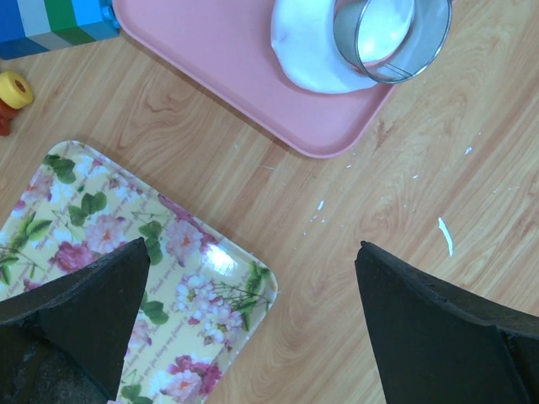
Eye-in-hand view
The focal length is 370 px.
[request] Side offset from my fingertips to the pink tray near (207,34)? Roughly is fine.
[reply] Left 4 centimeters
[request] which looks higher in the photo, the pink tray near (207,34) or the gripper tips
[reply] The pink tray near (207,34)
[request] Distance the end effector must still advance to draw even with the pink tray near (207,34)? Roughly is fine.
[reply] 20 centimeters
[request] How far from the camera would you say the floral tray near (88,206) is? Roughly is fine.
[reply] 30 centimeters
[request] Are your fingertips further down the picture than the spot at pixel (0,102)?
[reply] Yes
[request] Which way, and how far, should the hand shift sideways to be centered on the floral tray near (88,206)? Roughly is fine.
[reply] Left 14 centimeters
